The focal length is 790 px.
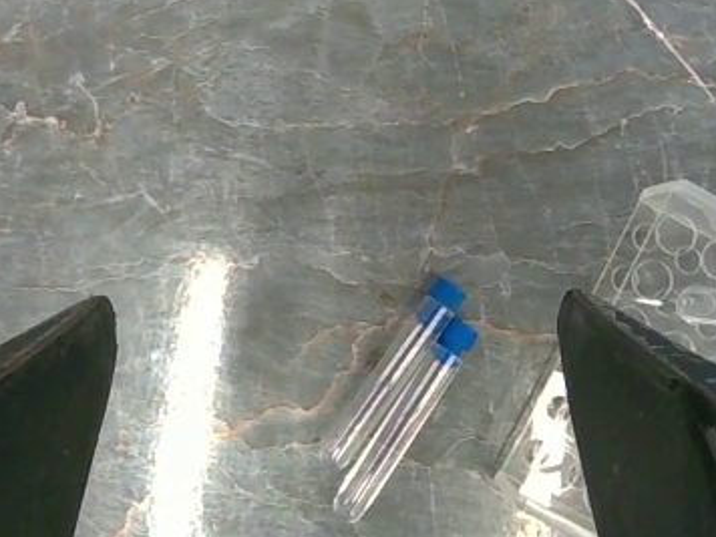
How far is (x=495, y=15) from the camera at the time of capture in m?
0.316

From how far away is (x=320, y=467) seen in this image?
31.1 centimetres

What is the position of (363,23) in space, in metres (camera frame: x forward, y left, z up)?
(0.313, -0.002, 0.099)

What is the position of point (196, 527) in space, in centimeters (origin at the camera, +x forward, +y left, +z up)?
(30.8, 6.2, -9.9)

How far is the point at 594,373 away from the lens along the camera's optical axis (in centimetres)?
13.0

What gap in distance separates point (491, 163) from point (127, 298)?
0.153m

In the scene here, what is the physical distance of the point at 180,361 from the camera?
1.011 feet

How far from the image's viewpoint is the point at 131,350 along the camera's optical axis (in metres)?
0.307

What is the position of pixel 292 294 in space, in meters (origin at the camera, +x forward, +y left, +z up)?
(0.311, 0.026, -0.010)

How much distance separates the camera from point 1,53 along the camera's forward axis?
30.5 centimetres

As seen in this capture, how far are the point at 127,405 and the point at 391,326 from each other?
0.107 m

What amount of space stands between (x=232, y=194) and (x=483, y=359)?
119mm

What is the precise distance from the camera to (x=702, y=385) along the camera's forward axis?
0.098 metres

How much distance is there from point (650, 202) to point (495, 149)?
66 millimetres

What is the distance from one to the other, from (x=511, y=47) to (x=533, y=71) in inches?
0.52

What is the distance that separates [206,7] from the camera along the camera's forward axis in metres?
0.310

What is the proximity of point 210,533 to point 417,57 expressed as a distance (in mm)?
204

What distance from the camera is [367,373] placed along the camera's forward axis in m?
0.312
